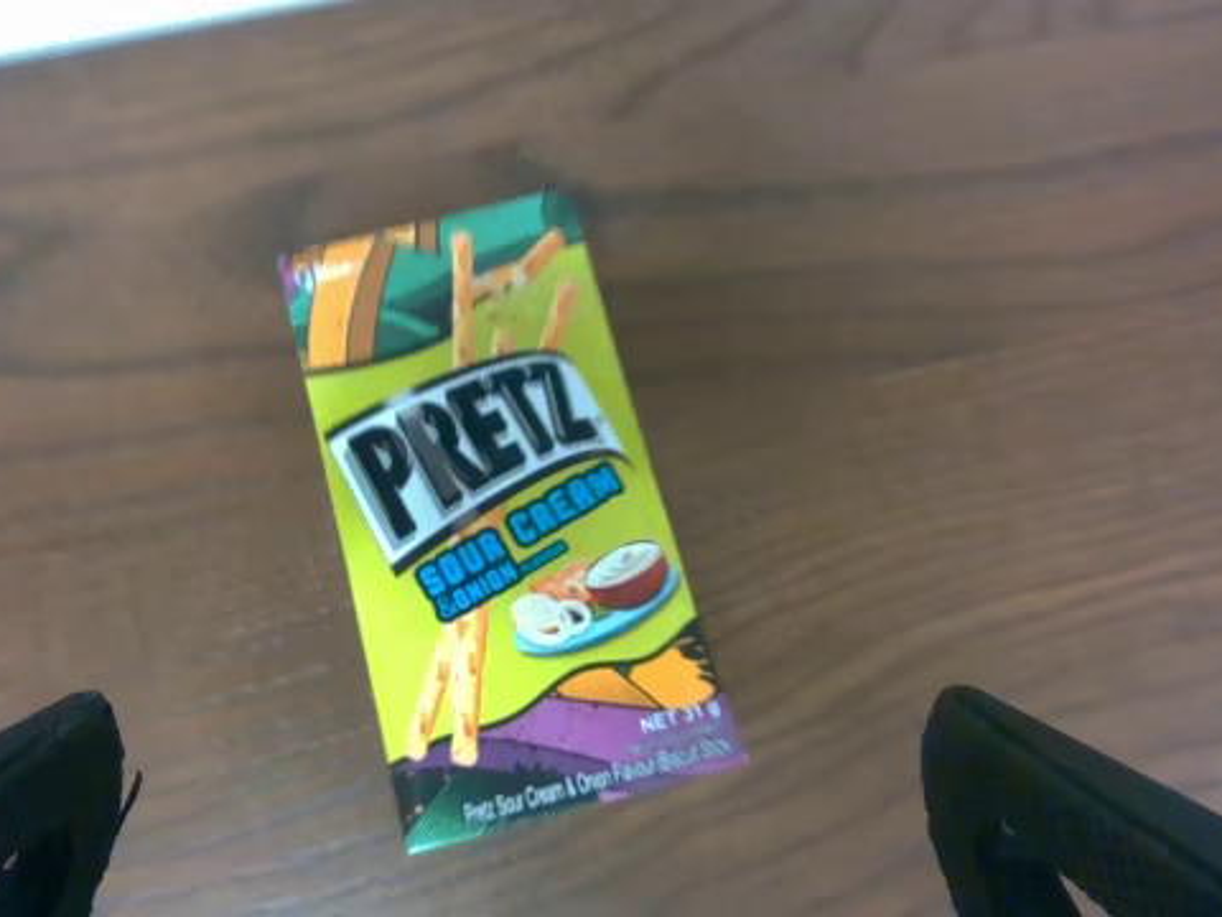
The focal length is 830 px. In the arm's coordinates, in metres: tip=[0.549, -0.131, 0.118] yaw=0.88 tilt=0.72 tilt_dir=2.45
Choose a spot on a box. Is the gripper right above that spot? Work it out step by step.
Box: at (553, 704)
Where the gripper would land: (508, 729)
Offset right in the image ≈ 0.010 m
Offset up in the image ≈ 0.005 m
Image right, in the arm's axes = (cos(yaw), sin(yaw)) = (cos(0.88), sin(0.88)) = (0.637, 0.771)
Image up, in the arm's axes = (-sin(yaw), cos(yaw)) = (-0.771, 0.637)
Move = offset right × image right + offset up × image up = 0.010 × (0.637, 0.771) + 0.005 × (-0.771, 0.637) = (0.003, 0.011) m
New position = tip + move = (0.549, -0.131) + (0.003, 0.011) = (0.552, -0.120) m
Length of the move = √(0.003² + 0.011²) = 0.011 m
Lined up (within 0.02 m)? 0.011 < 0.02, so yes
